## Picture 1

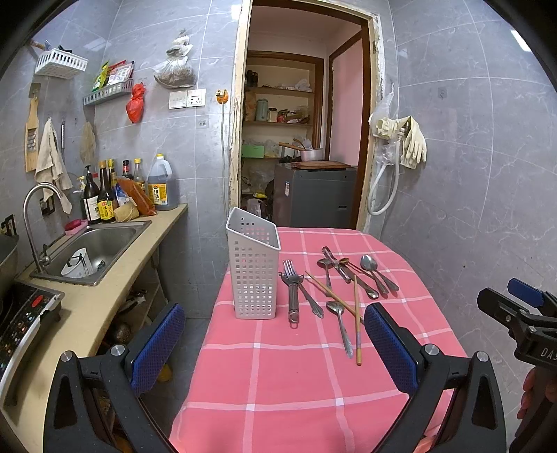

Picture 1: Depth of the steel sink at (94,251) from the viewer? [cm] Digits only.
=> 65.7
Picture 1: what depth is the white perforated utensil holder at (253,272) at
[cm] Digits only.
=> 31.5
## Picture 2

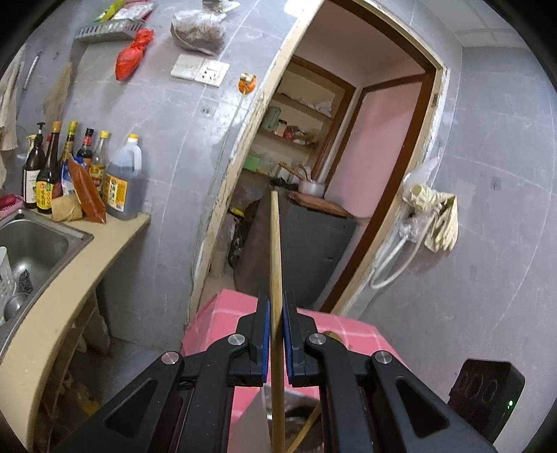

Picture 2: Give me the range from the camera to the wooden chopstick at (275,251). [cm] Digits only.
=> 15.2
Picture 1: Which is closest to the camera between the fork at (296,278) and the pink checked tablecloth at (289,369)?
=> pink checked tablecloth
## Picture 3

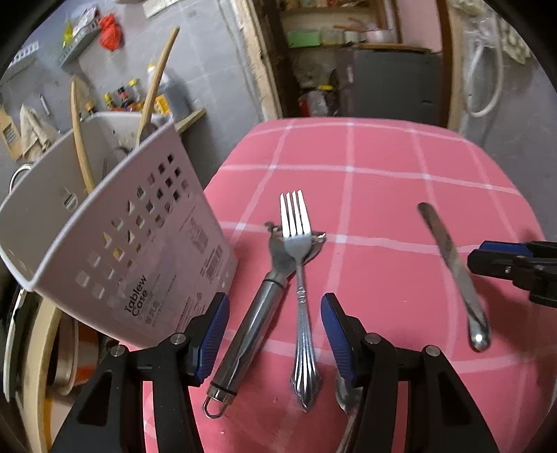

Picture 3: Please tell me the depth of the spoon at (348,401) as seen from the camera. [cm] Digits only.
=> 9.8
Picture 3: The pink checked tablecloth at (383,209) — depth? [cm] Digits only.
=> 19.7
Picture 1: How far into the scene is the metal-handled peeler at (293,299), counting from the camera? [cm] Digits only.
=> 38.8
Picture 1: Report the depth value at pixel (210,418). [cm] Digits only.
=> 17.6
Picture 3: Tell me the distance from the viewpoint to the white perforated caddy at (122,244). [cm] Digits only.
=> 8.4
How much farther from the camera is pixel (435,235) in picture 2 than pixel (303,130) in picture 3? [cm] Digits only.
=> 35.9
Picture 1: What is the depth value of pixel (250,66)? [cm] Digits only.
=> 169.1
